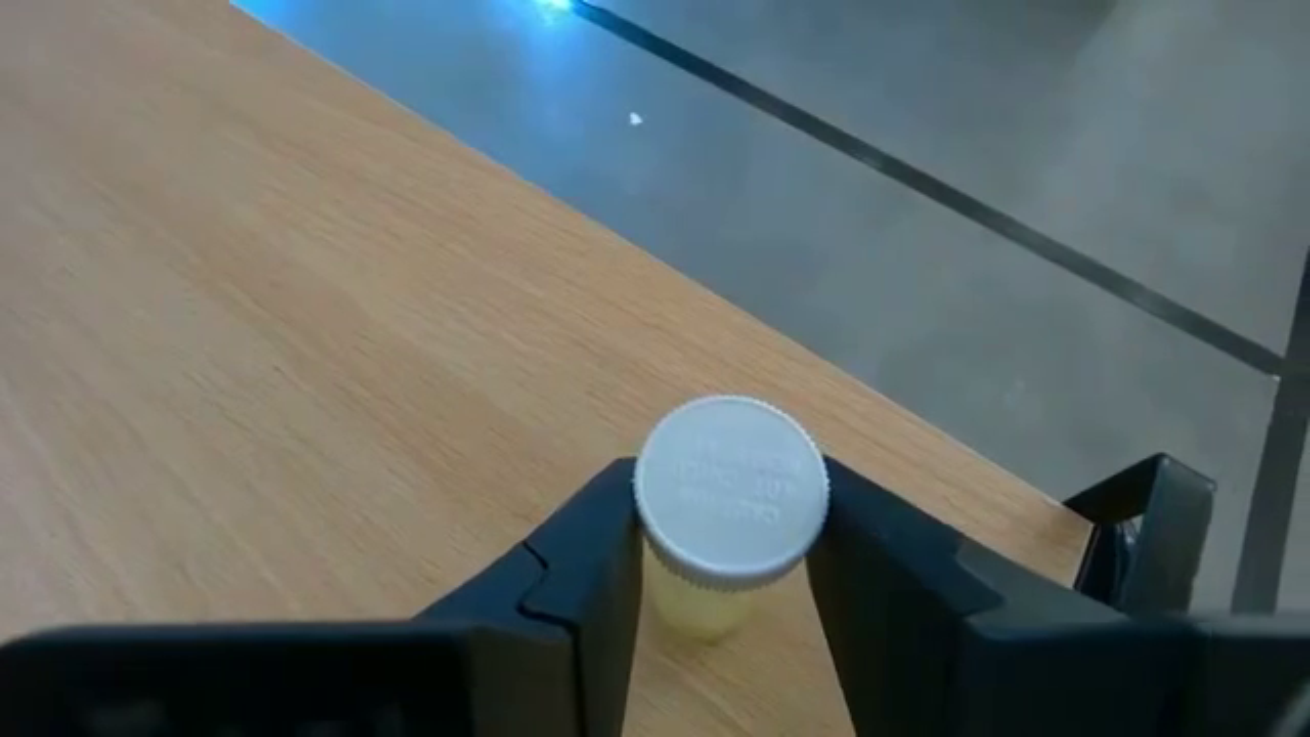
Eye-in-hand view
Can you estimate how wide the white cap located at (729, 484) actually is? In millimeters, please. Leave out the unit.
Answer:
26
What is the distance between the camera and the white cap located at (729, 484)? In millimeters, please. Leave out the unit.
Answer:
88
